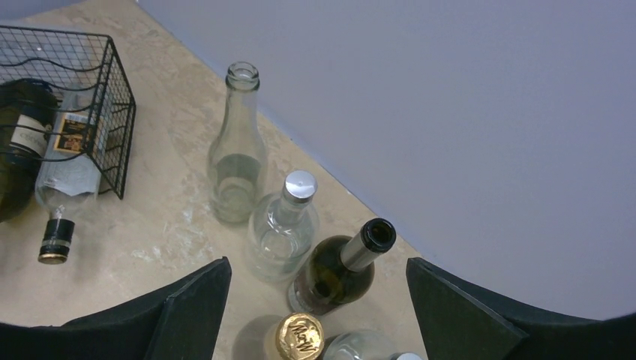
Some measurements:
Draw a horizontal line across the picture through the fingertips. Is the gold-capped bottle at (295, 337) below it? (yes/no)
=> yes
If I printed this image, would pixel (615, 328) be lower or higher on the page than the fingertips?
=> lower
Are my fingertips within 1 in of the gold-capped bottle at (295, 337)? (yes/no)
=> no
